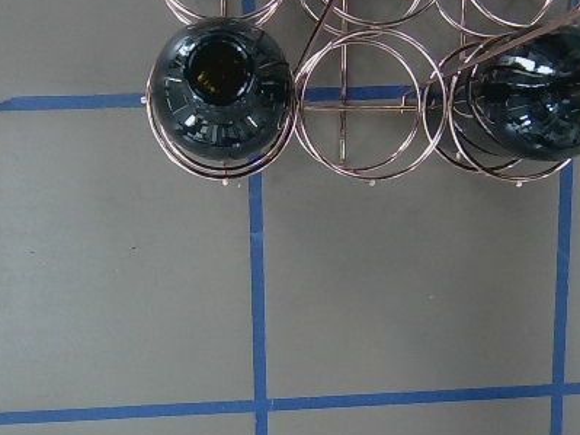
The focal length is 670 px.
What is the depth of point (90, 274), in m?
0.507
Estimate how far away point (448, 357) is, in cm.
53.2
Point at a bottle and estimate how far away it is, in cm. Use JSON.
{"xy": [221, 88], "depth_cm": 24.1}
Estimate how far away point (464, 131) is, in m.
0.405
